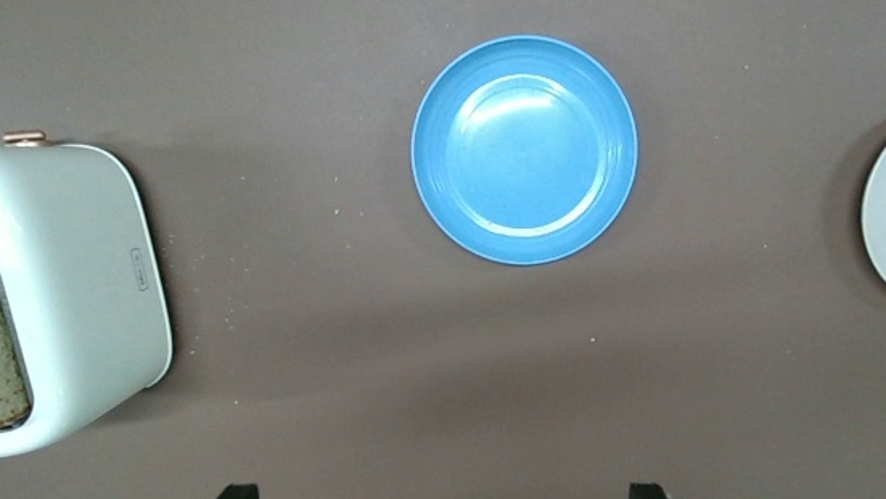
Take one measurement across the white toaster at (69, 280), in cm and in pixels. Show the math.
True size ~ 22.9 cm
Edges: (69, 145), (69, 433)
Size in the image = 433 - 145 = 288 px
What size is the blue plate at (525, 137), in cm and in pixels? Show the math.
True size ~ 19.9 cm
Edges: (524, 36), (524, 264)
Size in the image = 264 - 36 = 228 px
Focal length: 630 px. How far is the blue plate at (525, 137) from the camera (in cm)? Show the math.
Depth = focal length * true size / size in the image = 630 * 19.9 / 228 = 55.0 cm
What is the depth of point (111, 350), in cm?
48.9
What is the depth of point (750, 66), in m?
0.556
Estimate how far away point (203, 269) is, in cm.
58.3
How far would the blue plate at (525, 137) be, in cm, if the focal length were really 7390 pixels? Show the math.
Depth = focal length * true size / size in the image = 7390 * 19.9 / 228 = 645.0 cm
